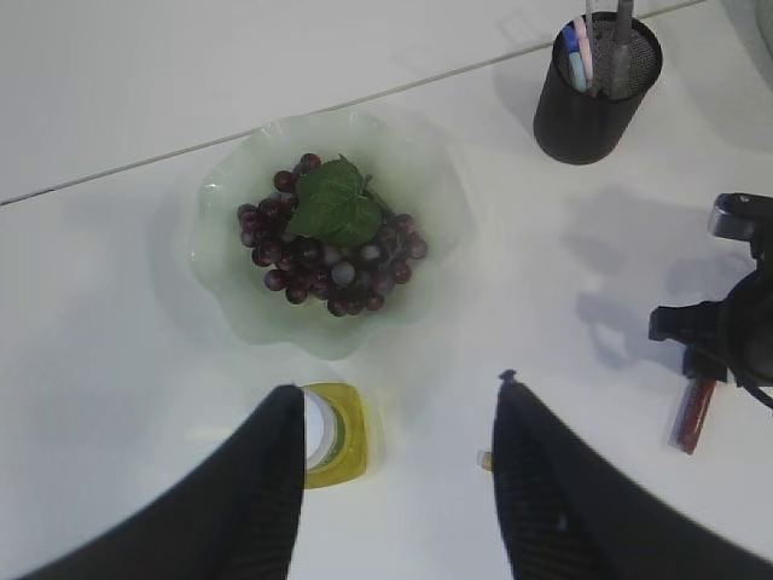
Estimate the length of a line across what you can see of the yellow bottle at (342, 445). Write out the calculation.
Physical size ≈ 5.8 cm
Edges: (341, 383), (343, 480)
Size in the image = √((343 − 341)² + (480 − 383)²) = 97 px
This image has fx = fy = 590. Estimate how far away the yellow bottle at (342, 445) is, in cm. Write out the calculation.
Distance from the camera = focal length × physical size / size in the image = 590 × 5.8 / 97 = 35.3 cm
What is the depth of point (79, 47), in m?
0.643
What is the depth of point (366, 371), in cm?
50.5
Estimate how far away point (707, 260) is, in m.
0.513
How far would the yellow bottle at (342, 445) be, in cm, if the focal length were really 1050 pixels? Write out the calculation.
Distance from the camera = focal length × physical size / size in the image = 1050 × 5.8 / 97 = 62.8 cm
